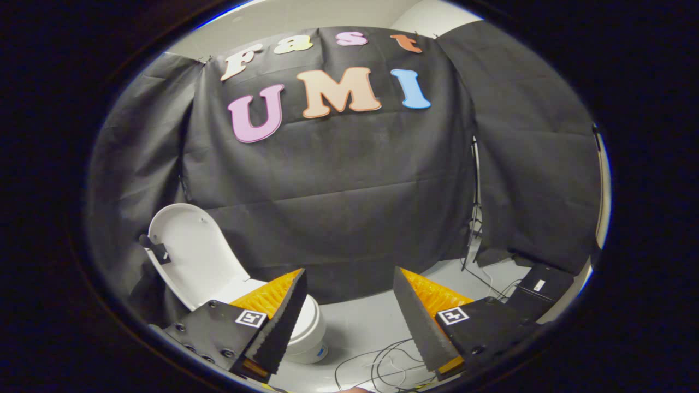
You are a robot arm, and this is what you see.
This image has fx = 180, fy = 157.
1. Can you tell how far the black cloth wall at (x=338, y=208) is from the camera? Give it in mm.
736 millimeters.
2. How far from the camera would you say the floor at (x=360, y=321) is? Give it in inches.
25.1 inches.
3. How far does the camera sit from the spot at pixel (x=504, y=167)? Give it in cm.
65.7 centimeters.
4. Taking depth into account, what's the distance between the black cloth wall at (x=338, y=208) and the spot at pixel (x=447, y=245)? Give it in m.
0.665 meters.
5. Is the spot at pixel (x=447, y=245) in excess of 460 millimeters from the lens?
Yes.
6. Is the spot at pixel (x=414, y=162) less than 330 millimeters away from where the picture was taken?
No.
